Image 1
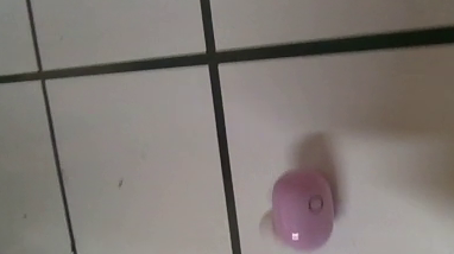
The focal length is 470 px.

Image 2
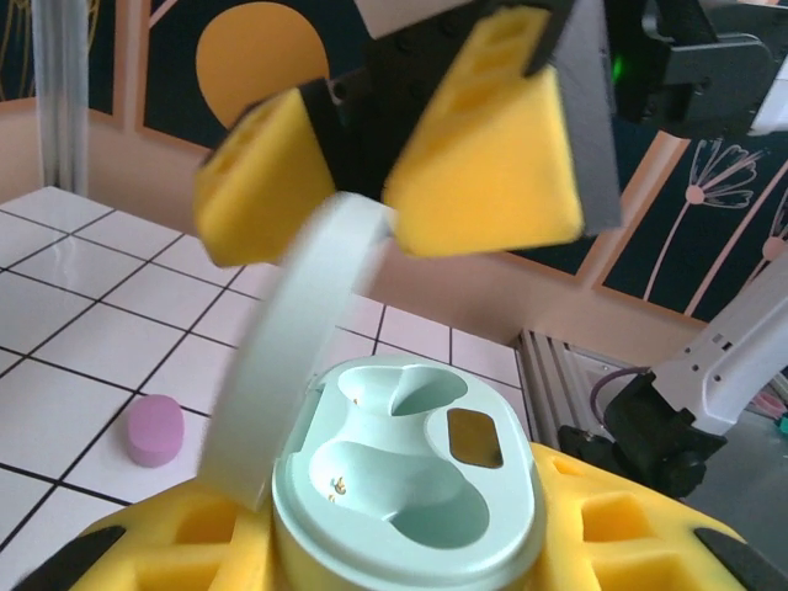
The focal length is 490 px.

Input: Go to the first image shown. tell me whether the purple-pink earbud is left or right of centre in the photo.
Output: right
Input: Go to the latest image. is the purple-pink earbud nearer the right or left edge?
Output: left
